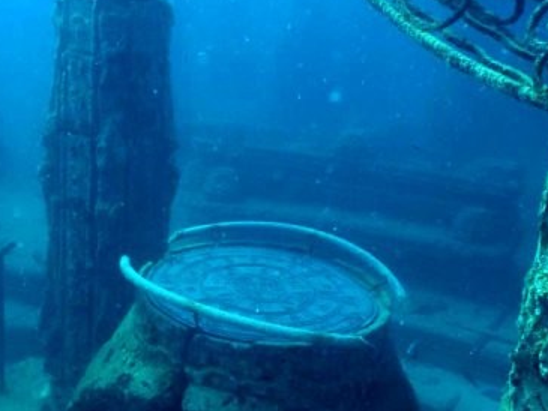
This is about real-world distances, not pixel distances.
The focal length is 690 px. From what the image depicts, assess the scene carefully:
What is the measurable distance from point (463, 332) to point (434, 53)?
10.4m

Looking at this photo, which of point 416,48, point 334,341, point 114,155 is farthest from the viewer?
point 416,48

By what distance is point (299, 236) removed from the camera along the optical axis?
690 cm

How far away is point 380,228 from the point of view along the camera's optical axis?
15.5 metres

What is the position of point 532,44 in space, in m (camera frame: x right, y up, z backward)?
(0.97, 0.61, -2.68)

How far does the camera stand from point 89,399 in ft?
17.6

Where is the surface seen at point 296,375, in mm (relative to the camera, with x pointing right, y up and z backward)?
(142, -1147, -4797)

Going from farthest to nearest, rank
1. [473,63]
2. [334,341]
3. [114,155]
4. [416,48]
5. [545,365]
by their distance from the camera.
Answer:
[416,48] → [114,155] → [334,341] → [473,63] → [545,365]

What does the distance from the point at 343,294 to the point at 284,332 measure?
152cm

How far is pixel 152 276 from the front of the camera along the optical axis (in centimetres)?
606

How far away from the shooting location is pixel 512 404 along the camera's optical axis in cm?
230

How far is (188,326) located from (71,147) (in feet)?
7.31

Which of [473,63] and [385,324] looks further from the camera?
[385,324]

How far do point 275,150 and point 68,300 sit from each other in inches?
485

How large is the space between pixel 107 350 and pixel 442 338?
790cm

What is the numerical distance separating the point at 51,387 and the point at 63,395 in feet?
0.72

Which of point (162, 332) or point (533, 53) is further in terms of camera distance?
point (162, 332)

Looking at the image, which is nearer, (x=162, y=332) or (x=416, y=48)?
(x=162, y=332)

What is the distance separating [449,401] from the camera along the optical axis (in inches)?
426

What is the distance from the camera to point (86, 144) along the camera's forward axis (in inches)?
242

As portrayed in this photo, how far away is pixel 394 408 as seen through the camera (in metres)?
5.36

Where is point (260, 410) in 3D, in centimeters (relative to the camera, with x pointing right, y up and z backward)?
(-10, -139, -481)

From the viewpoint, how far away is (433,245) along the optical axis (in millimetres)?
14677
